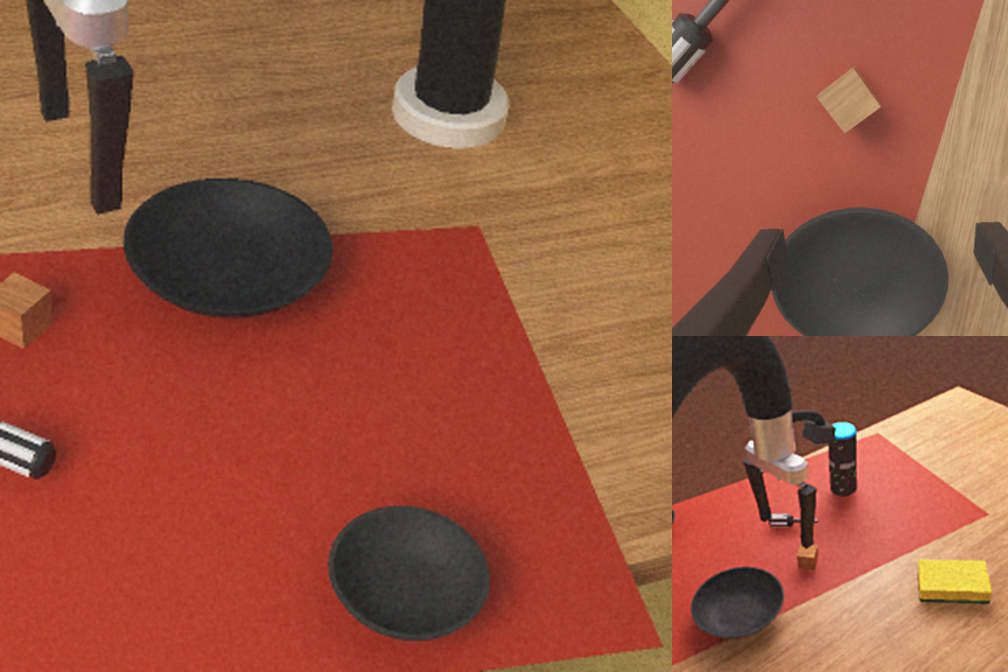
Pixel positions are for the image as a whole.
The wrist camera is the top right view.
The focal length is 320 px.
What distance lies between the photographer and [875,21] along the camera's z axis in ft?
0.67

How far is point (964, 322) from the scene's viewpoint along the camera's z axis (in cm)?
28.5

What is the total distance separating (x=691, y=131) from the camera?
0.24m

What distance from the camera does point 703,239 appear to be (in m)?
0.27

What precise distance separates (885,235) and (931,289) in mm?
58

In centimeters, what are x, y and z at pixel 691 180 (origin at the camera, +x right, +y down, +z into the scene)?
(-11.2, 1.0, 25.2)

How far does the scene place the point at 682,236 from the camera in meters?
0.27

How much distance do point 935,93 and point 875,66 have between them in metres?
0.05

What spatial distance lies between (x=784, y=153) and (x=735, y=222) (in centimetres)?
7.4

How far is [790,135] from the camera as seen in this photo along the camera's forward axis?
0.767 ft

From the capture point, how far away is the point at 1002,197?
0.785 ft

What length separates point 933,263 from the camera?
0.793 ft

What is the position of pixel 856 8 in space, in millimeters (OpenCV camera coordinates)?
(11, -102, 201)

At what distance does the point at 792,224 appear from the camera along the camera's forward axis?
0.26 m

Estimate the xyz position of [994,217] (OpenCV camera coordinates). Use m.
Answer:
(0.125, 0.040, 0.246)
